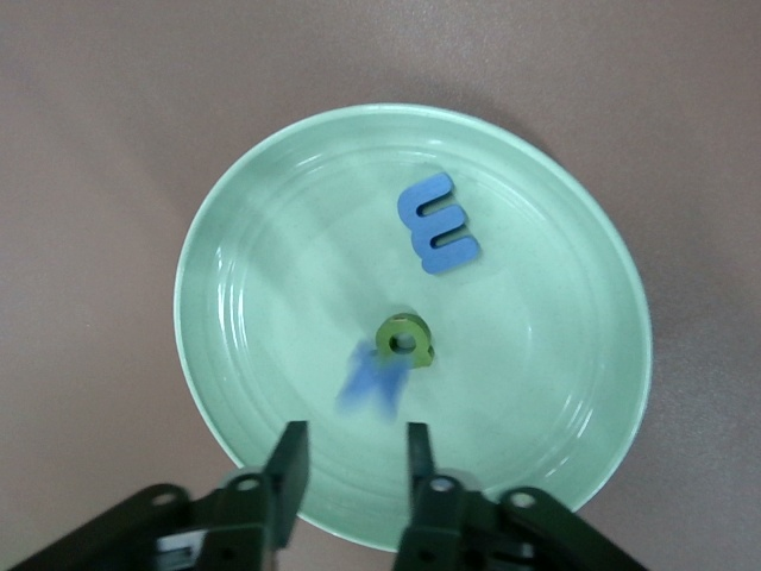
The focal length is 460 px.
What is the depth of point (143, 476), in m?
0.288
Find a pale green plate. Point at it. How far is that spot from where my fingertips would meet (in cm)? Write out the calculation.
Where the fingertips would meet: pixel (355, 465), depth ≈ 16.4 cm
Pale green plate: pixel (257, 274), depth ≈ 21.6 cm
Ahead = object depth - fingertip depth = 21.6 - 16.4 = 5.2 cm
Right of the fingertips ≈ -4.9 cm
Down from the fingertips ≈ -7.0 cm
Total distance = sqrt(ahead^2 + right^2 + down^2) = sqrt(5.2^2 + (-4.9)^2 + (-7.0)^2) = 10.0 cm
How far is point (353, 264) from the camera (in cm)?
20.7
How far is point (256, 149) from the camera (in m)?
0.176
